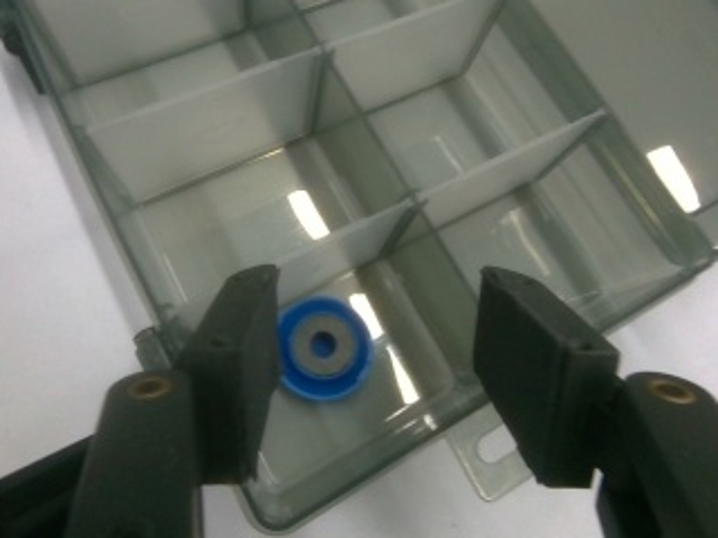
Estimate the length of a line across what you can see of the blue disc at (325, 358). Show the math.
Actual span ≈ 2.9 cm
Endpoints: (325, 297), (325, 400)
Span in the image = 400 - 297 = 103 px
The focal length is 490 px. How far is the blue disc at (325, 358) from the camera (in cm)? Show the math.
Depth = focal length · actual span / span in the image = 490 · 2.9 / 103 = 13.8 cm
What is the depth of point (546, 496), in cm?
14.1
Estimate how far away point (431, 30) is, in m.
0.142
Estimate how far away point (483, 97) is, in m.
0.177
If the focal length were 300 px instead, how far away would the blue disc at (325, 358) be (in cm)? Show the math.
Depth = focal length · actual span / span in the image = 300 · 2.9 / 103 = 8.4 cm
